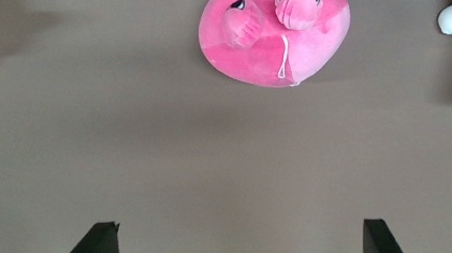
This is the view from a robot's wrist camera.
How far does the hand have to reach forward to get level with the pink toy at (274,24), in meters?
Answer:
about 0.296 meters
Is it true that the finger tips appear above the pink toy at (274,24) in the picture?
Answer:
no
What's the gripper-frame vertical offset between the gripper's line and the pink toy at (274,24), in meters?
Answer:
0.083 meters up
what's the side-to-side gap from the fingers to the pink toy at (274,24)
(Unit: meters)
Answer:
0.020 meters right
